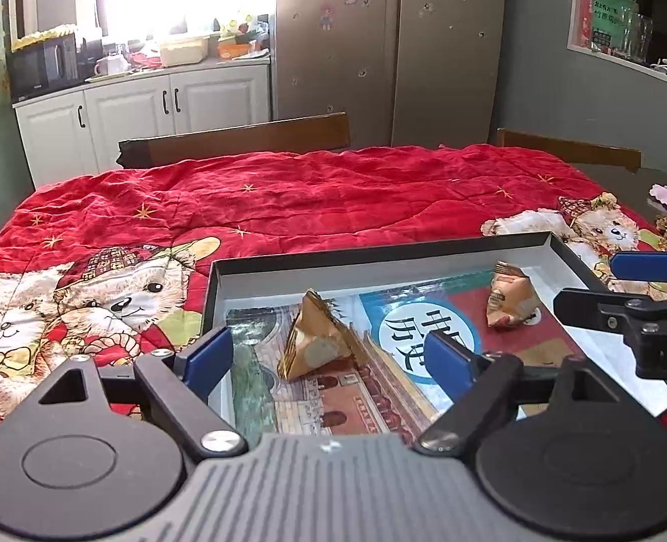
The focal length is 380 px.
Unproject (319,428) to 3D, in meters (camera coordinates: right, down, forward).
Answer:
(-0.008, 0.094, 0.210)

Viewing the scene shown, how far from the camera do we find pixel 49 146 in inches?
55.54

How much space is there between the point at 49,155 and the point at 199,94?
2.880 ft

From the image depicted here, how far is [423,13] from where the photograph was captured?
110.9 centimetres

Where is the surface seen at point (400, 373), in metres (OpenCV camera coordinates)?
(0.045, 0.069, 0.243)

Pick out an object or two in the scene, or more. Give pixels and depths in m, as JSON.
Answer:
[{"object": "steel fridge", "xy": [392, 33], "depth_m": 1.147}, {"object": "shallow box", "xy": [377, 253], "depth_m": 0.303}, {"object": "triangular gold-wrapped snack", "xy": [318, 343], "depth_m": 0.226}, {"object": "red quilt", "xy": [316, 189], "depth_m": 0.444}]

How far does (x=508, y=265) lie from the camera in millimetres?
269

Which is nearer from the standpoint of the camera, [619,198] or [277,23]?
[619,198]

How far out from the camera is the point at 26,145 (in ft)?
4.507

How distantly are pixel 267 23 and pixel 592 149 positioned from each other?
59.73 inches

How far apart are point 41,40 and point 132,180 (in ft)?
5.288

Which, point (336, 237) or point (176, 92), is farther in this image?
point (176, 92)

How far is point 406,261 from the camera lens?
0.310m

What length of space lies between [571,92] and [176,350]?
139.1 centimetres

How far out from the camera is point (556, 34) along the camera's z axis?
0.986 meters

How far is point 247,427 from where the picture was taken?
8.13 inches

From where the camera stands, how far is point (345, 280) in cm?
30.3

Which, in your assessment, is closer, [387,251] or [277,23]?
[387,251]
